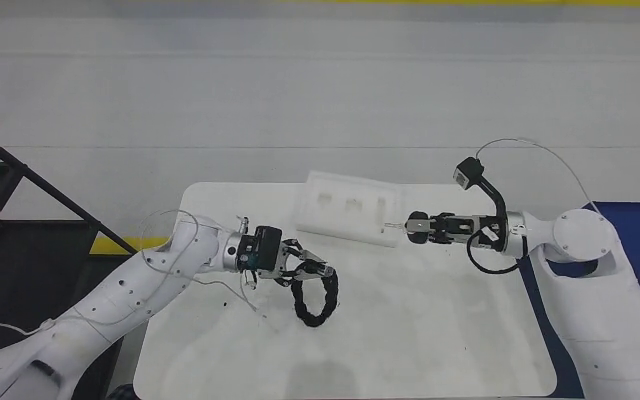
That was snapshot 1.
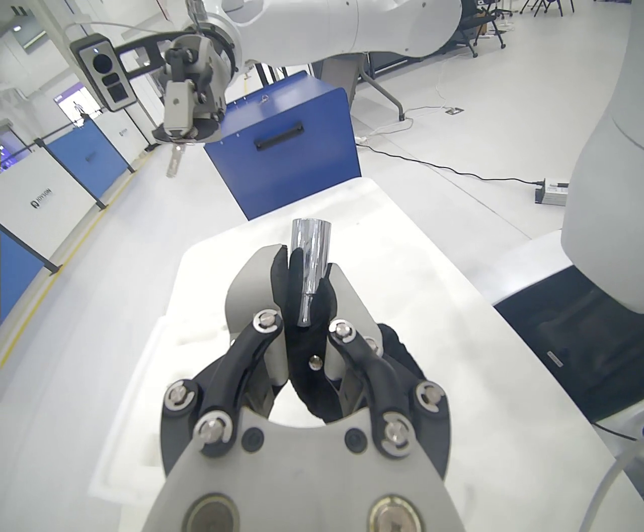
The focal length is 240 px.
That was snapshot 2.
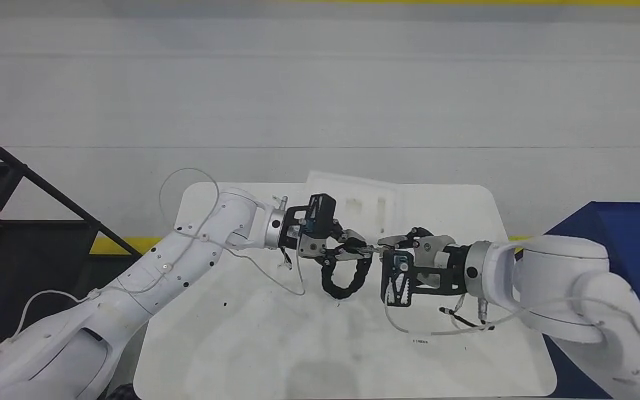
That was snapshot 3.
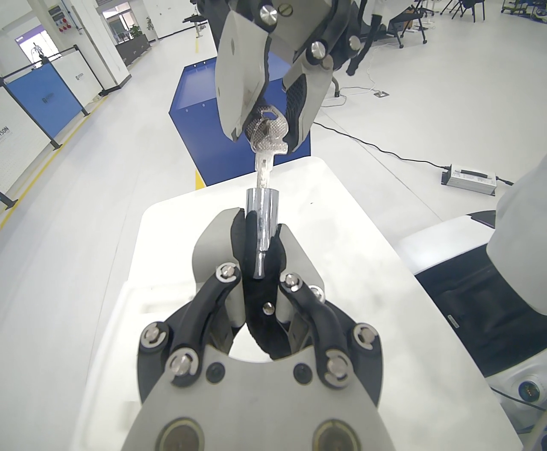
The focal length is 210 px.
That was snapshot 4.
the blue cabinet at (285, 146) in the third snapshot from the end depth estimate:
0.67 m.
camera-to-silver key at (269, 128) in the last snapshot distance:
0.11 m.
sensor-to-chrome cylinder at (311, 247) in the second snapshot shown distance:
0.11 m.
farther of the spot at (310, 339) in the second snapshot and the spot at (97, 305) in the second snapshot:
The spot at (97, 305) in the second snapshot.
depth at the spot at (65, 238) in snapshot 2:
2.98 m.
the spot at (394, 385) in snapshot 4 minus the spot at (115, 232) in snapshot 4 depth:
-1.28 m.
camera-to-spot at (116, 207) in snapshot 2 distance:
3.42 m.
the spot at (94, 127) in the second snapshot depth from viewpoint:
3.88 m.
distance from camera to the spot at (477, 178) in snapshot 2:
1.45 m.
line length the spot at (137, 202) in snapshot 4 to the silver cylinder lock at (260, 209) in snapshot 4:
1.96 m.
